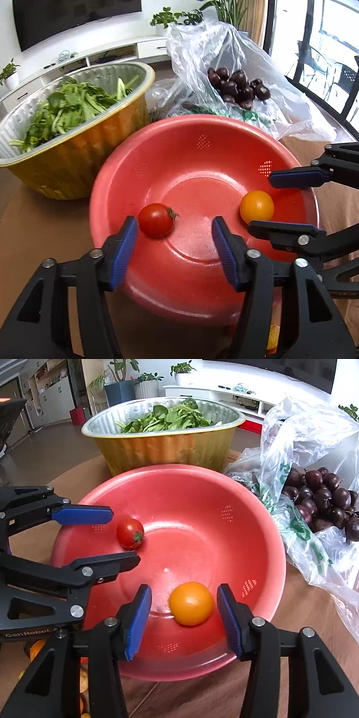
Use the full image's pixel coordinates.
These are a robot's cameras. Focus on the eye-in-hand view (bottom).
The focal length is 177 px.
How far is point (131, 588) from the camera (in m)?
0.163
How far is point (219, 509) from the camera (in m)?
0.179
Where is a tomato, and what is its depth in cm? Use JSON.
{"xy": [130, 533], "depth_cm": 16.5}
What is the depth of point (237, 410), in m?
0.215
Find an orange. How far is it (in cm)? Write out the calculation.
Location: (190, 603)
Edges: (171, 613), (211, 593)
Size in pixels = √((211 − 171)² + (613 − 593)²) = 45 px
True size ≈ 3.5 cm
Depth = focal length × true size / size in pixels = 177 × 3.5 / 45 = 13.8 cm
